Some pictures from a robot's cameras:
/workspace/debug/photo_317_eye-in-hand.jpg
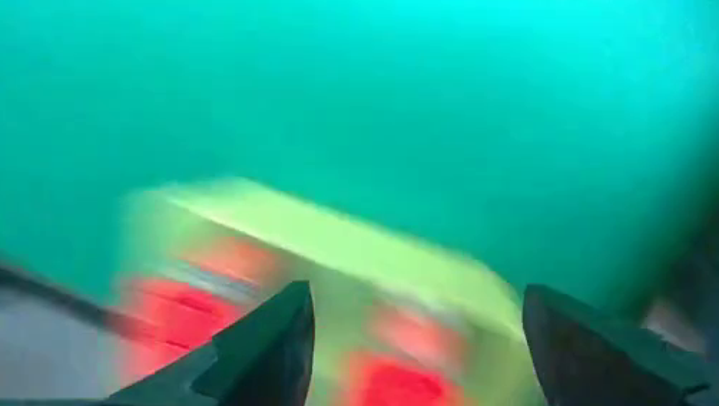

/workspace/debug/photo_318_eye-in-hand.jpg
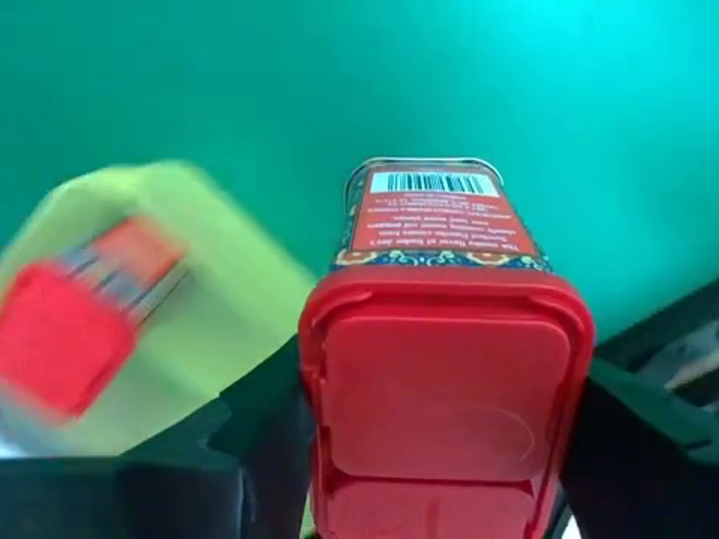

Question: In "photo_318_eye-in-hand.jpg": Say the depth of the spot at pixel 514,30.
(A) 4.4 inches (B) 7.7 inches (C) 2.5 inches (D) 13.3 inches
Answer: B

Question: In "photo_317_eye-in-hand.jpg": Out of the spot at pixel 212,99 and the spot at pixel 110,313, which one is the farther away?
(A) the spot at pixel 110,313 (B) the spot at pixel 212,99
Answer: A

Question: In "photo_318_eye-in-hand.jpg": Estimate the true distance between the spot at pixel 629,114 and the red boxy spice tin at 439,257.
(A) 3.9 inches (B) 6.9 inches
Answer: B

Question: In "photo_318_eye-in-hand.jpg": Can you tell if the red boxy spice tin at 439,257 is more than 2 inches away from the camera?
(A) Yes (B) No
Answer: A

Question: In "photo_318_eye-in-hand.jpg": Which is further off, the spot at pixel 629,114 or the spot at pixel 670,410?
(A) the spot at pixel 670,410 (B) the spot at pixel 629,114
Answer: B

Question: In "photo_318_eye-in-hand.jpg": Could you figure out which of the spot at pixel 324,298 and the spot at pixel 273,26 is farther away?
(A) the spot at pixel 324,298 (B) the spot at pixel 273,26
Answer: B

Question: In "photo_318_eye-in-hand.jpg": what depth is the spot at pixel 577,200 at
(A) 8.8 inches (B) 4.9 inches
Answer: A

